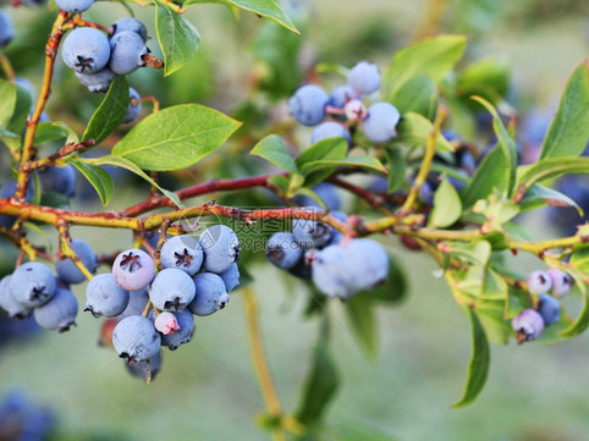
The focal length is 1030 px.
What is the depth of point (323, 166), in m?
0.40
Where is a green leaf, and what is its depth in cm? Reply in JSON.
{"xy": [175, 137], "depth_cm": 36.6}
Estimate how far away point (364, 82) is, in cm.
42.7
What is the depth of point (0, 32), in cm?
46.2
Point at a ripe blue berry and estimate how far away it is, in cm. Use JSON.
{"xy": [219, 248], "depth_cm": 33.4}
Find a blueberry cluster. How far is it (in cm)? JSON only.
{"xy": [164, 293], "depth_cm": 32.3}
